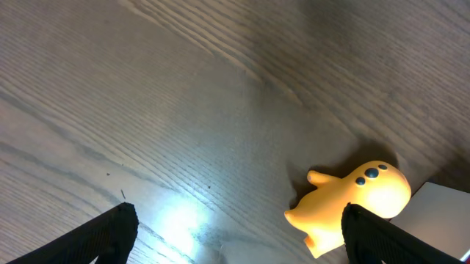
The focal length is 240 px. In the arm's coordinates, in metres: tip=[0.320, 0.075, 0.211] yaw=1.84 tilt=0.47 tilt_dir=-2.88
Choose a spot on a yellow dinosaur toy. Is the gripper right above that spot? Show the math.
Yellow dinosaur toy: at (374, 188)
Going straight down, the gripper lands at: (234, 160)
Offset right in the picture ≈ 0.152 m
Offset up in the picture ≈ -0.022 m
Picture right, in the arm's axes = (cos(yaw), sin(yaw)) = (cos(1.84), sin(1.84)) = (-0.266, 0.964)
Picture up, in the arm's axes = (-sin(yaw), cos(yaw)) = (-0.964, -0.266)
Move = offset right * picture right + offset up * picture up = 0.152 * (-0.266, 0.964) + (-0.022) * (-0.964, -0.266) = (-0.019, 0.152) m
Target = tip + move = (0.320, 0.075) + (-0.019, 0.152) = (0.301, 0.227) m
Length of the move = sqrt((-0.019)^2 + 0.152^2) = 0.153 m
Lined up (within 0.02 m)? 0.153 >= 0.02, so no
